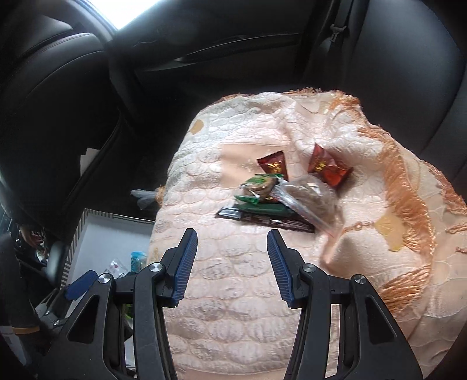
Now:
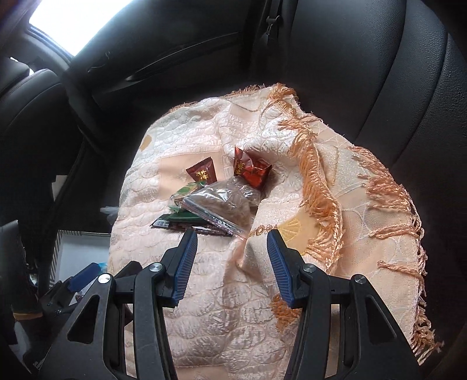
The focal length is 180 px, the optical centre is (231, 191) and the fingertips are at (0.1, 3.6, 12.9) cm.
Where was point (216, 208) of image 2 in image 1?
[308, 202]
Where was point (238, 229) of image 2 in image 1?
[325, 225]
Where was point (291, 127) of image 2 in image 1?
[369, 135]
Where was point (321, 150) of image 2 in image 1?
[405, 160]
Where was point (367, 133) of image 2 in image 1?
[432, 152]
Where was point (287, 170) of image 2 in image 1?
[366, 174]
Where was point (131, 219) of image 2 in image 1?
[186, 205]
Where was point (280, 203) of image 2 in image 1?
[364, 203]
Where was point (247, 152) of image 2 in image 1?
[328, 151]
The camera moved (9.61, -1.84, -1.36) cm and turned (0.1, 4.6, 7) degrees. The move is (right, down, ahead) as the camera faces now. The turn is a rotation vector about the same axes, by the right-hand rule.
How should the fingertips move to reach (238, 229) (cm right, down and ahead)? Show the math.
In image 1: (325, 225)
Lens distortion: too large to triangulate
Depth by eye ≈ 22.0 cm
Right of the camera ≈ 0.9 cm
Down from the camera ≈ 4.8 cm
Offset = (right, down, depth) - fingertips = (0.9, 4.8, 22.0) - (0.1, 3.6, 12.9) = (0.8, 1.2, 9.1) cm
Would the fingertips close on that exact spot? no
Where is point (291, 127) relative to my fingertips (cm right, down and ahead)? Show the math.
In image 1: (369, 135)
Lens distortion: too large to triangulate
Depth by eye ≈ 23.0 cm
Right of the camera ≈ 8.4 cm
Down from the camera ≈ -8.9 cm
Offset = (right, down, depth) - fingertips = (8.4, -8.9, 23.0) - (0.1, 3.6, 12.9) = (8.3, -12.5, 10.1) cm
Would the fingertips close on that exact spot? no
